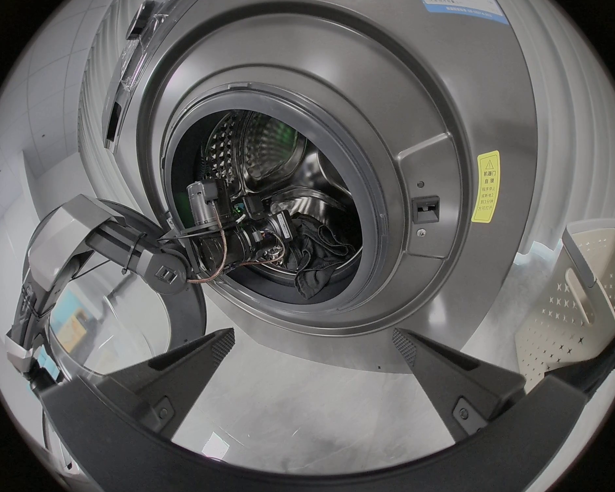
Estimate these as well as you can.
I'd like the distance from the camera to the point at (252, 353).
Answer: 0.567 m.
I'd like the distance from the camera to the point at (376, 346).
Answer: 0.270 m.
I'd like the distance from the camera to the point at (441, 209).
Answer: 0.109 m.
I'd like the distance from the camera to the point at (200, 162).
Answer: 0.226 m.
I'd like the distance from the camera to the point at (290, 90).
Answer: 0.096 m.
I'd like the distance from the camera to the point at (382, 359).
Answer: 0.306 m.
